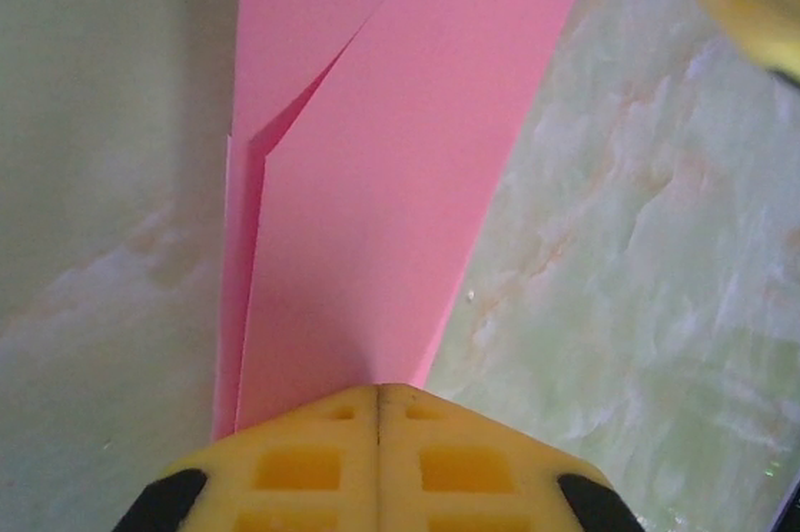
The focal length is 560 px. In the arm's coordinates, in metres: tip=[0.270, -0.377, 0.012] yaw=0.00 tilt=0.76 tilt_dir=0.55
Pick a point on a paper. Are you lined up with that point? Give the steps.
Paper: at (387, 133)
Going straight down, the gripper lands at: (378, 378)
Error right in the picture ≈ -0.002 m
Error up in the picture ≈ 0.041 m
Picture right, in the arm's axes = (cos(yaw), sin(yaw)) = (cos(0.00), sin(0.00)) = (1.000, 0.000)
Picture up, in the arm's axes = (-sin(yaw), cos(yaw)) = (0.000, 1.000)
Move = error right * picture right + error up * picture up = -0.002 * (1.000, 0.000) + 0.041 * (0.000, 1.000) = (-0.002, 0.041) m
Target = tip + move = (0.270, -0.377) + (-0.002, 0.041) = (0.268, -0.336) m
Length of the move = sqrt((-0.002)^2 + 0.041^2) = 0.041 m
Lined up (within 0.02 m)? 0.041 >= 0.02, so no
